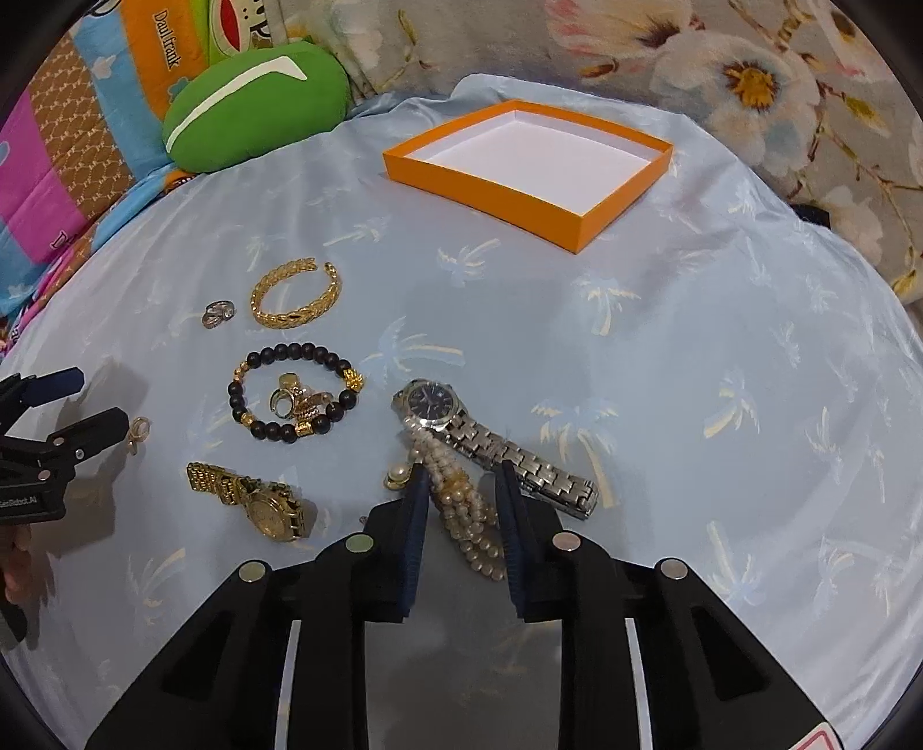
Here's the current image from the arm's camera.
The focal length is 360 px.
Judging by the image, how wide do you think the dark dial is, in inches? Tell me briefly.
Approximately 0.8 inches.
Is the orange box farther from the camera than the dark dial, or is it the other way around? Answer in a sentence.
The farther one is the orange box.
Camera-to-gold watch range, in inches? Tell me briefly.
Close to 4.3 inches.
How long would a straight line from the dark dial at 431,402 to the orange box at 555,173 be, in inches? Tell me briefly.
Roughly 10.9 inches.
